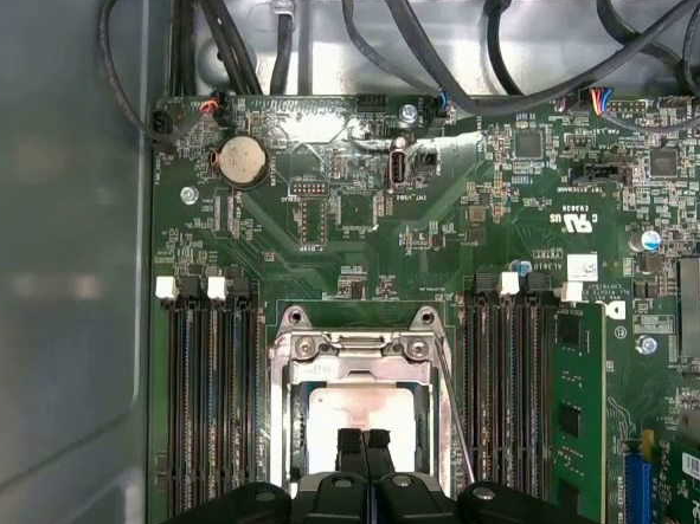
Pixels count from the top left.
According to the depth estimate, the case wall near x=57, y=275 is 13.9 cm from the camera.
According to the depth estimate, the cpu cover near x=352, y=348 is 19.3 cm from the camera.
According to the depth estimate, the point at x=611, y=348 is 20.0 cm from the camera.
